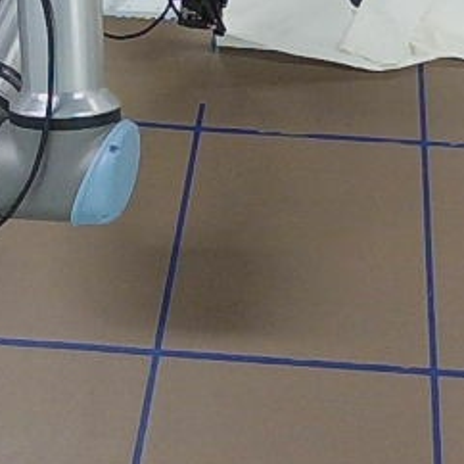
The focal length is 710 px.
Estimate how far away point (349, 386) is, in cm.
99.6
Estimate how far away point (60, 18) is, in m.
0.70
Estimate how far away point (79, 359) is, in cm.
101.6
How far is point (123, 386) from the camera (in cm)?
99.7
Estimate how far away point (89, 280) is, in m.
1.09
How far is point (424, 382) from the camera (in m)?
1.00
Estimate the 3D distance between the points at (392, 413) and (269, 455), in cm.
17.7
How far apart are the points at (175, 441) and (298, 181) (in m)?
0.45
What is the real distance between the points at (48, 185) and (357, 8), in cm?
84.3
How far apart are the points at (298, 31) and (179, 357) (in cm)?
67.3
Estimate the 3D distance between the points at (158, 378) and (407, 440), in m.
0.35
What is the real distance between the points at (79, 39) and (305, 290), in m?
0.54
